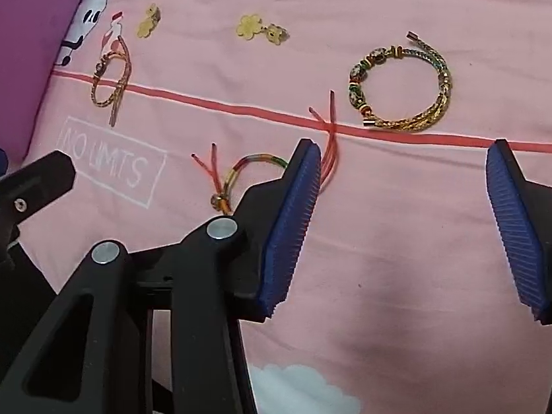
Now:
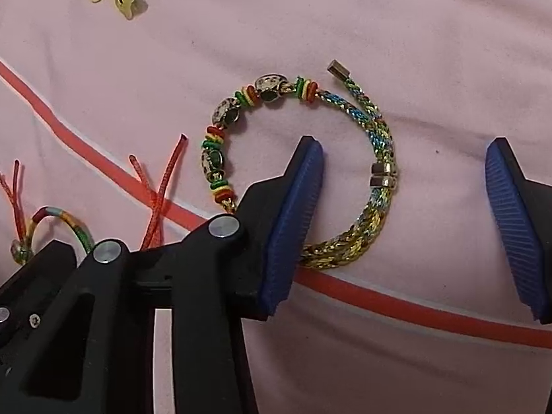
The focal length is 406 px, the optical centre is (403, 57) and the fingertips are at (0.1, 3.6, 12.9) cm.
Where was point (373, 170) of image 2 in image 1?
[438, 77]
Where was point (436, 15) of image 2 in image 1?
[458, 6]
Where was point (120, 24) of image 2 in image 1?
[273, 48]
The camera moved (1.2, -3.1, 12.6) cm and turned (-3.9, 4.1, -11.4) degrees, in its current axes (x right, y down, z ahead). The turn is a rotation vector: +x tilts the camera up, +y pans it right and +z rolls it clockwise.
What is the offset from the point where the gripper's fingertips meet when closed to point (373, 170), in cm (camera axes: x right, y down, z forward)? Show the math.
Same point in image 1: (438, 77)
Lens distortion: small
Without the rotation = (438, 77) rotated by (3.9, -4.1, 11.4) degrees = (407, 53)
Disparity in y = 53 - 170 = -117 px
Pixels from centre = 53 - 57 = -4 px
Depth = (focal length * move down - pixels from centre * move ahead) / disparity = (406 * (-3.1) - (-4) * 12.6) / (-117) = (-1258.6 - (-50.4)) / (-117) = -1208.2 / (-117) = 10.3 cm
Right of the camera = (x - centre x) * depth / focal length = (373 - 403) * 10.3 / 406 = -0.8 cm
Down from the camera = (y - centre y) * depth / focal length = (170 - 57) * 10.3 / 406 = 2.9 cm
From the fingertips = (right, down, depth) - fingertips = (-0.8, 2.9, 10.3) - (0.1, 3.6, 12.9) = (-0.9, -0.7, -2.6) cm
Is that point where the fingertips would close? maybe
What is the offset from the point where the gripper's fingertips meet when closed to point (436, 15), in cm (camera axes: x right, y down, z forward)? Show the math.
Same point in image 1: (458, 6)
Lens distortion: small
Without the rotation = (458, 6) rotated by (3.9, -4.1, 11.4) degrees = (441, -13)
Disparity in y = -13 - 15 = -28 px
Pixels from centre = -13 - 57 = -70 px
Depth = (focal length * move down - pixels from centre * move ahead) / disparity = (406 * (-3.1) - (-70) * 12.6) / (-28) = (-1258.6 - (-882)) / (-28) = -376.6 / (-28) = 13.5 cm
Right of the camera = (x - centre x) * depth / focal length = (436 - 403) * 13.5 / 406 = 1.1 cm
Down from the camera = (y - centre y) * depth / focal length = (15 - 57) * 13.5 / 406 = -1.4 cm
From the fingertips = (right, down, depth) - fingertips = (1.1, -1.4, 13.5) - (0.1, 3.6, 12.9) = (1.0, -5.0, 0.6) cm
Is that point where the fingertips would close? no
